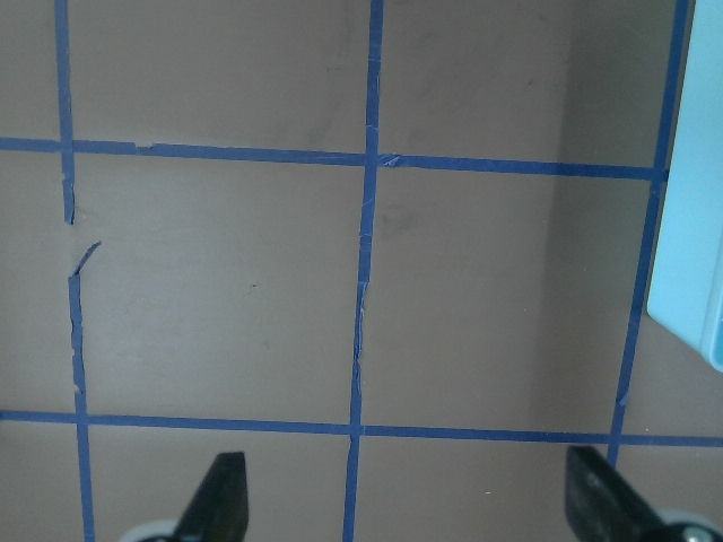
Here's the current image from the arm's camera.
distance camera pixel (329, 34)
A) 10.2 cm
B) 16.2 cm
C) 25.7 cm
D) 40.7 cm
D

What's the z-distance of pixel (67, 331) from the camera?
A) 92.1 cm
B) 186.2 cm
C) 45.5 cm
C

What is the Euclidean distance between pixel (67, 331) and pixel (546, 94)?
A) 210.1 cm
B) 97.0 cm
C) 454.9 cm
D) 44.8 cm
D

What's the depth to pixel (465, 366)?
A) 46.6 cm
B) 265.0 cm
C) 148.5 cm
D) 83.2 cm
A

